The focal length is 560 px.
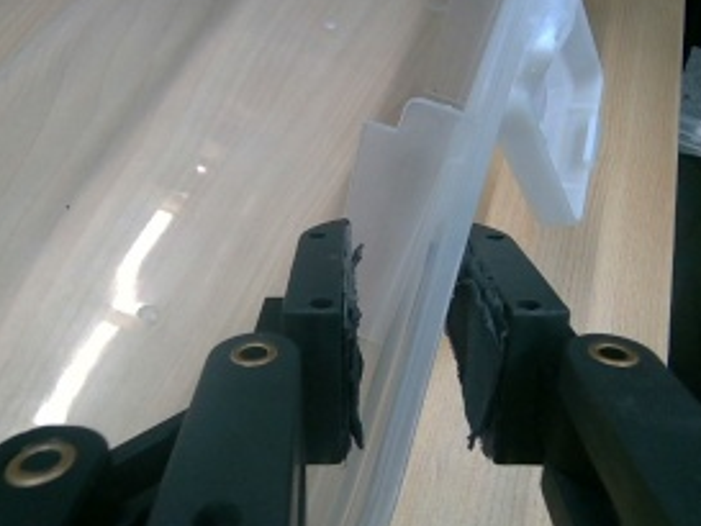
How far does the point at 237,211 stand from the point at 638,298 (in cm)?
15.2

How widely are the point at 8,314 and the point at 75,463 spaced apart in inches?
5.49

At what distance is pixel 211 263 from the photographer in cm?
19.2

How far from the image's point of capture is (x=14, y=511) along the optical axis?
5.3cm

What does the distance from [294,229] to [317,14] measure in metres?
0.12

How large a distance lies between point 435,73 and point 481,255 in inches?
7.17

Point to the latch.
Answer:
(561, 124)

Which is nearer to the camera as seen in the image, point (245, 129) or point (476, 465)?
point (476, 465)

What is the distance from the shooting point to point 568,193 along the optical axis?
0.16 meters

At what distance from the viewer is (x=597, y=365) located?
0.07m

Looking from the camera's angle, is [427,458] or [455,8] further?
[455,8]

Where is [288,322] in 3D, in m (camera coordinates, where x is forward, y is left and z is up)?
(0.081, 0.009, -0.009)

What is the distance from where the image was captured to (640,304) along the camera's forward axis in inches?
8.08

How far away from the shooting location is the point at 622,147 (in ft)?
0.81

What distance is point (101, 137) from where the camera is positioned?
8.45 inches

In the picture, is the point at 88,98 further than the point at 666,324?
Yes

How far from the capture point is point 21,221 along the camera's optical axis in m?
0.19

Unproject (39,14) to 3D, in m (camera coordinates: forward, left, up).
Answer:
(0.246, 0.135, 0.108)
